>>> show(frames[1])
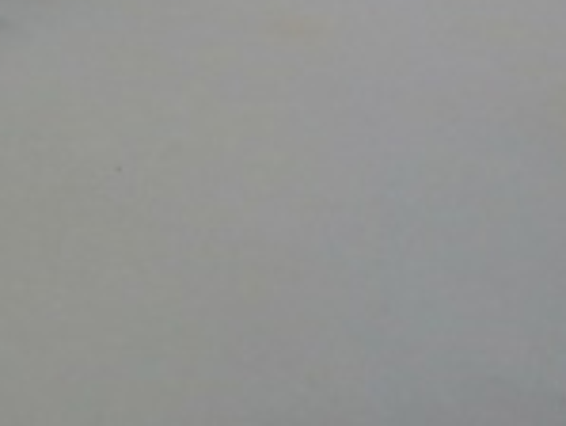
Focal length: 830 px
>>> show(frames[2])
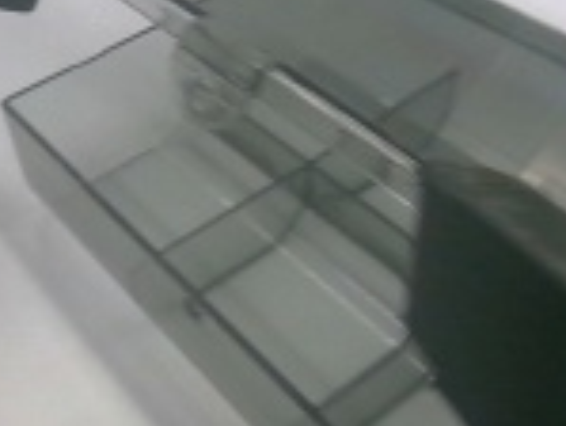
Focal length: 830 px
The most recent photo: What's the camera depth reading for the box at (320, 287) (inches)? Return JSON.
{"value_in": 9}
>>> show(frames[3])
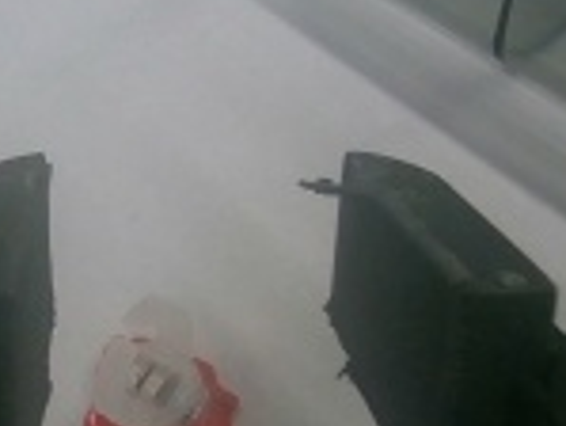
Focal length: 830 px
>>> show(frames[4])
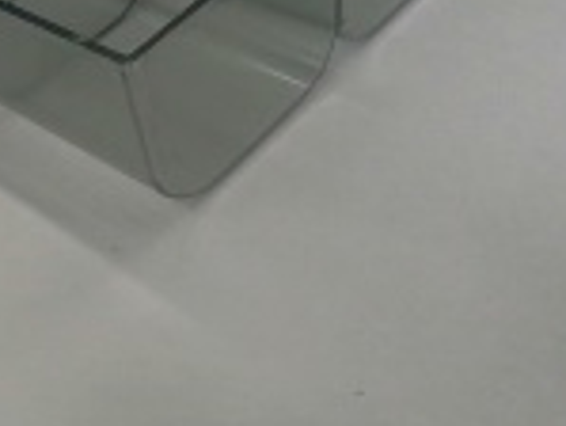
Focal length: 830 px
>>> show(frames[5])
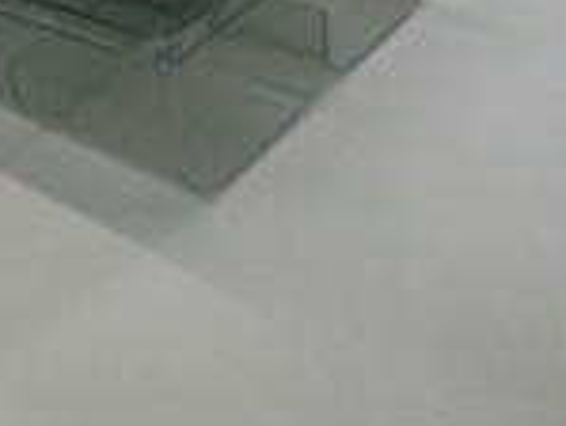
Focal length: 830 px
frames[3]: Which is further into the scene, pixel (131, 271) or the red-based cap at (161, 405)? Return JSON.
{"value": "pixel (131, 271)"}
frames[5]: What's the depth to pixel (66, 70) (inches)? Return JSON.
{"value_in": 8}
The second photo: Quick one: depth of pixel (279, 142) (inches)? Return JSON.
{"value_in": 10}
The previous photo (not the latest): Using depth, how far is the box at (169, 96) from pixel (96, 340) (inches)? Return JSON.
{"value_in": 2}
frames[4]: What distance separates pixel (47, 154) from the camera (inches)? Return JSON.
{"value_in": 7}
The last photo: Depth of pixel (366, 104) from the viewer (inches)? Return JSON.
{"value_in": 9}
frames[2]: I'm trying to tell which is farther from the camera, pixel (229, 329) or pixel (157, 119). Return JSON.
{"value": "pixel (157, 119)"}
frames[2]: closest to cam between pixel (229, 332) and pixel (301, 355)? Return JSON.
{"value": "pixel (229, 332)"}
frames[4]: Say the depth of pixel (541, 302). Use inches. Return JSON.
{"value_in": 6}
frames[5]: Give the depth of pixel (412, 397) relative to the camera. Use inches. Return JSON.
{"value_in": 6}
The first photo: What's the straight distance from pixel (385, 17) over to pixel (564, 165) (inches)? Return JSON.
{"value_in": 4}
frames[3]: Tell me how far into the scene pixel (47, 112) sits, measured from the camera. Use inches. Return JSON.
{"value_in": 7}
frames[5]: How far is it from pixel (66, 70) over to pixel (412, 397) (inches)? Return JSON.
{"value_in": 4}
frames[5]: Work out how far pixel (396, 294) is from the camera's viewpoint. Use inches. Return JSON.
{"value_in": 7}
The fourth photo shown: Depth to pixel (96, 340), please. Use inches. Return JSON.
{"value_in": 6}
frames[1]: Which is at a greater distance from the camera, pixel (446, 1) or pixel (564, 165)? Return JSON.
{"value": "pixel (446, 1)"}
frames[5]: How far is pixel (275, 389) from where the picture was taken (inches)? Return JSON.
{"value_in": 7}
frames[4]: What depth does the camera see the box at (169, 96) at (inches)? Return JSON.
{"value_in": 6}
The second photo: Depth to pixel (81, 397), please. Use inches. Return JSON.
{"value_in": 8}
